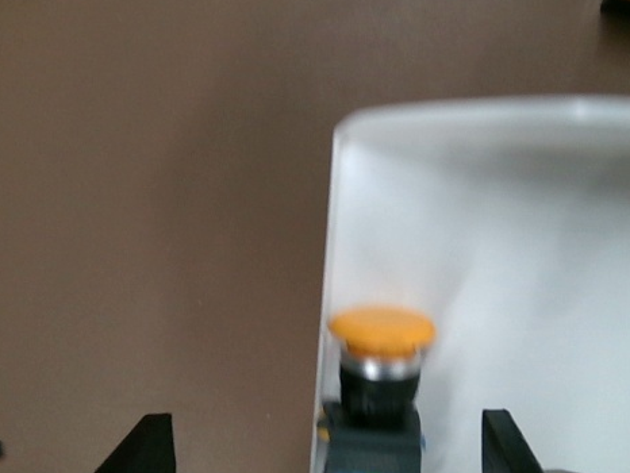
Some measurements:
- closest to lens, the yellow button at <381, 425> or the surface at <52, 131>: yellow button at <381, 425>
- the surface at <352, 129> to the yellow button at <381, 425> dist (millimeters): 132
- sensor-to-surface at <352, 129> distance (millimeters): 223
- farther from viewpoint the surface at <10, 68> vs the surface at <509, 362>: surface at <10, 68>
